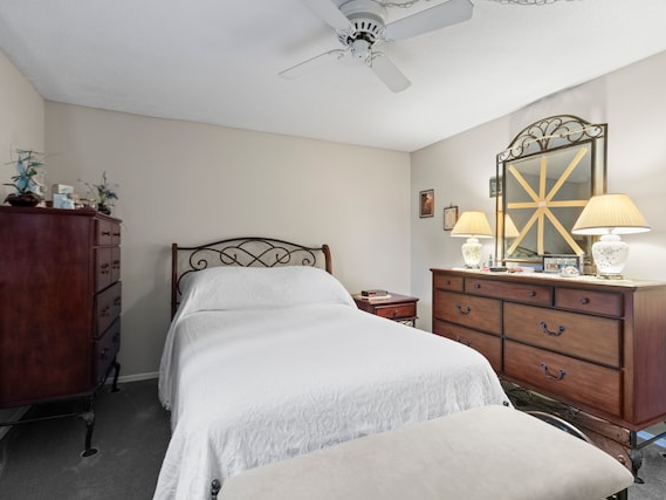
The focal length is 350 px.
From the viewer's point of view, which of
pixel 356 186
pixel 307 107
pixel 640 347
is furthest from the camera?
pixel 356 186

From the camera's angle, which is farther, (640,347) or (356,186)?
(356,186)

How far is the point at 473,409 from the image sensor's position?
1.50 m

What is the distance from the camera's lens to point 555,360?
2207 mm

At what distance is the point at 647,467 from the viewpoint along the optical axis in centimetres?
195

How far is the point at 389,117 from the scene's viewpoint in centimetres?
323

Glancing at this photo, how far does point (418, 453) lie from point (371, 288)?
3.04m

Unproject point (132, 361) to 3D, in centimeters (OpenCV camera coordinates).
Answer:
(-180, 100, 320)

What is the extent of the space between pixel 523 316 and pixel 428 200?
196cm

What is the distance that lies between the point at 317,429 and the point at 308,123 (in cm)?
281

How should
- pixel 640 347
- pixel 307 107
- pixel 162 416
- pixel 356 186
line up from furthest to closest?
pixel 356 186
pixel 307 107
pixel 162 416
pixel 640 347

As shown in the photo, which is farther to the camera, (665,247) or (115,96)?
(115,96)

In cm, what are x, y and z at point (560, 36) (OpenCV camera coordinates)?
(127, -120, 196)

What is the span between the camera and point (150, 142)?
10.6 feet

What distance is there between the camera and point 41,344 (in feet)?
6.54

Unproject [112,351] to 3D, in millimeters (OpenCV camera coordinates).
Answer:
(-1655, 766, 2688)

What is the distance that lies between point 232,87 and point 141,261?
68.4 inches

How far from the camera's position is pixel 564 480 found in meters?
1.05

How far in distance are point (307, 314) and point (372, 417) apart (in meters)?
1.32

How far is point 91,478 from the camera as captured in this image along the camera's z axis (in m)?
1.88

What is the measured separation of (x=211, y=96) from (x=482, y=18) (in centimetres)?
201

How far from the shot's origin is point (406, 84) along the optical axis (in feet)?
6.91

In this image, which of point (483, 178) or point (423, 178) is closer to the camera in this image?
point (483, 178)
